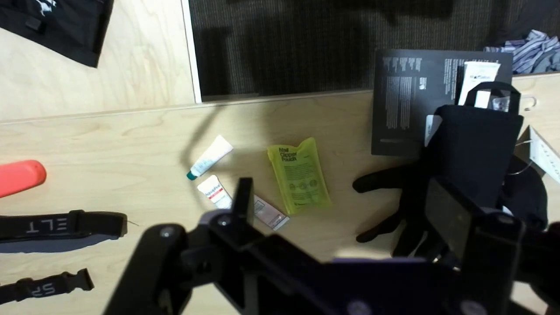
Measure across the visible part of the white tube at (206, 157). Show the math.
Physical size ≈ 7.1 cm
Opposite edges: (186, 175), (226, 141)
Apparent size = √((226 − 186)² + (175 − 141)²) = 52 px
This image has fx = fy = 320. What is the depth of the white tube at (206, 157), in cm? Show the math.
Depth = focal length × physical size / apparent size = 320 × 7.1 / 52 = 43.7 cm
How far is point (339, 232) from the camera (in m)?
0.453
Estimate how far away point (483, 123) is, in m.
0.345
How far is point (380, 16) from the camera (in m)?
1.087
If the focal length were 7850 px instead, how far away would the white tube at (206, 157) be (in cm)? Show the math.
Depth = focal length × physical size / apparent size = 7850 × 7.1 / 52 = 1071.8 cm
